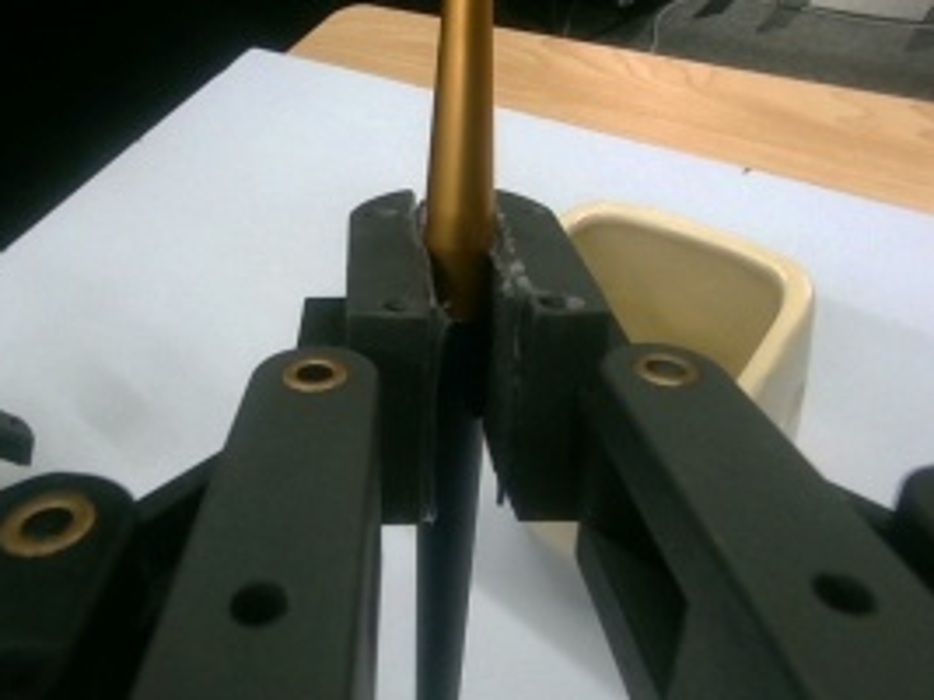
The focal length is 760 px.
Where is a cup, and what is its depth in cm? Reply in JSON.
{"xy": [704, 295], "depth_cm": 24.0}
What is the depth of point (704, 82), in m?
0.463
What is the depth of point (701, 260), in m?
0.230
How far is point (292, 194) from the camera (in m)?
0.471
